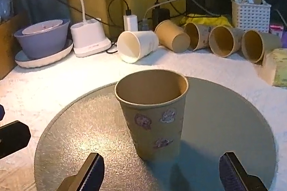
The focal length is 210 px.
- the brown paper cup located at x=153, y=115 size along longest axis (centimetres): 10
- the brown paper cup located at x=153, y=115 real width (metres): 0.06
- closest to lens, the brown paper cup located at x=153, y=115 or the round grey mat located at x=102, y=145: brown paper cup
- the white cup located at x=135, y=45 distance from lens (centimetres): 44
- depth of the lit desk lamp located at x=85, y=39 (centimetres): 54
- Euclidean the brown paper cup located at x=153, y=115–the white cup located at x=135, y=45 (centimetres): 30
